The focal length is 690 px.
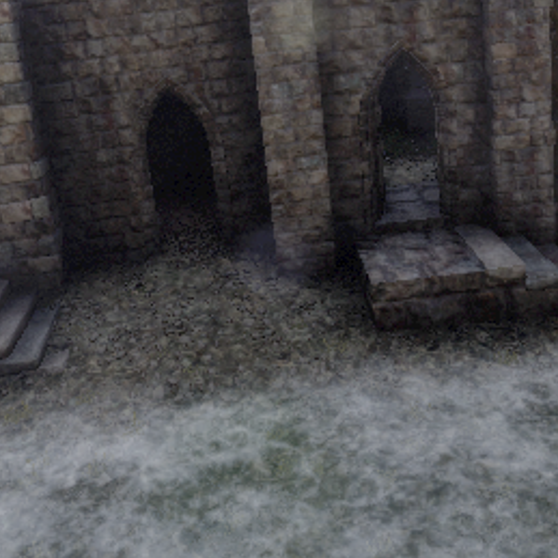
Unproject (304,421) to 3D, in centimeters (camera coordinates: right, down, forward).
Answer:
(45, 226, 1250)

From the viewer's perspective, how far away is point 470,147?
49.5 ft

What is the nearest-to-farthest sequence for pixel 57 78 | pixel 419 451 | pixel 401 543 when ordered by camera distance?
pixel 401 543 < pixel 419 451 < pixel 57 78

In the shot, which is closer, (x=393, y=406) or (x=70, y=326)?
(x=393, y=406)

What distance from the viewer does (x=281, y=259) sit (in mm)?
15538

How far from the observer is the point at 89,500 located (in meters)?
11.4

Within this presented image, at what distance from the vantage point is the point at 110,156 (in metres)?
15.6

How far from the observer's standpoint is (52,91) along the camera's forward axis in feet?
48.6

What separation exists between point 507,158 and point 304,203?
4548 mm

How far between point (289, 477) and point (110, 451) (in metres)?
2.93

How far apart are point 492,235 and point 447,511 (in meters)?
6.34

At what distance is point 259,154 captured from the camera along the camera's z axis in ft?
51.6

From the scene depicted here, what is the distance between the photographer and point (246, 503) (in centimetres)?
1130

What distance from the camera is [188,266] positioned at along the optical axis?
53.5ft

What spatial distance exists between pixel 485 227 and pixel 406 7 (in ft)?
17.2

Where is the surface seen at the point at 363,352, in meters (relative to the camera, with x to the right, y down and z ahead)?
(1.61, 1.26, 13.74)

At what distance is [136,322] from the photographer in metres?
14.8

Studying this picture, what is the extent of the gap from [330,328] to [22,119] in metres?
7.61

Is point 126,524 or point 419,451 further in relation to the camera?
point 419,451

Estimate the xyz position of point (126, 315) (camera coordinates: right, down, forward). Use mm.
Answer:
(-3175, 632, 14949)

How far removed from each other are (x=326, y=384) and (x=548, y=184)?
6.73m

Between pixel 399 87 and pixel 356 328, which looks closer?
pixel 356 328

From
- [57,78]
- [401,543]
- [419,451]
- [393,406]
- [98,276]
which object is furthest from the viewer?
[98,276]
